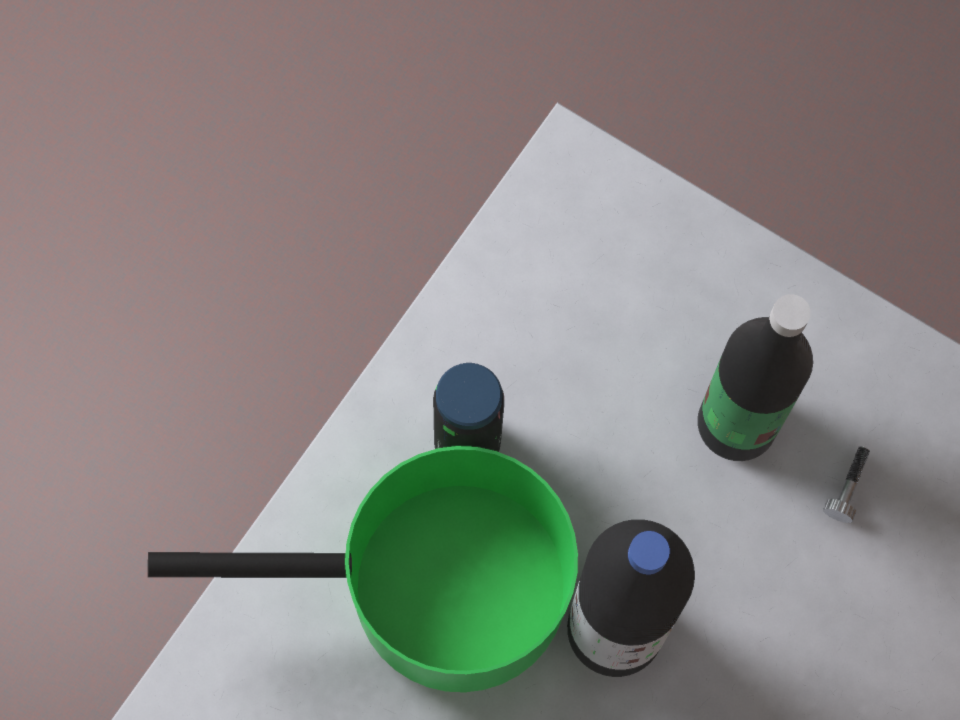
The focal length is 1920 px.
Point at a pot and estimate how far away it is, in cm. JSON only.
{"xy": [439, 567], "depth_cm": 175.5}
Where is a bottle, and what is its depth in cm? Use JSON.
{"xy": [757, 382], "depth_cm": 160.7}
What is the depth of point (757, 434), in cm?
171.4
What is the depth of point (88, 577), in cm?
250.6
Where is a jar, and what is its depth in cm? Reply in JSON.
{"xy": [468, 408], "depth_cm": 165.0}
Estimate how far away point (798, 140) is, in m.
2.73
